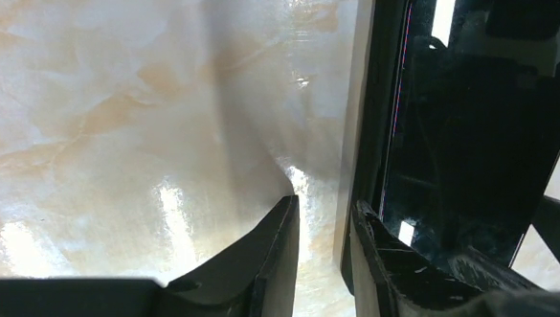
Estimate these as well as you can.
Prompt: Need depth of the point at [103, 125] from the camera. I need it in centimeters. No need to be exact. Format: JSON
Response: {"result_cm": 11}

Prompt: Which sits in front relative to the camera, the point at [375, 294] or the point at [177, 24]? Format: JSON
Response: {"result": "point at [375, 294]"}

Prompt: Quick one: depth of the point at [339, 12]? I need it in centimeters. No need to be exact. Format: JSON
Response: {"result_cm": 11}

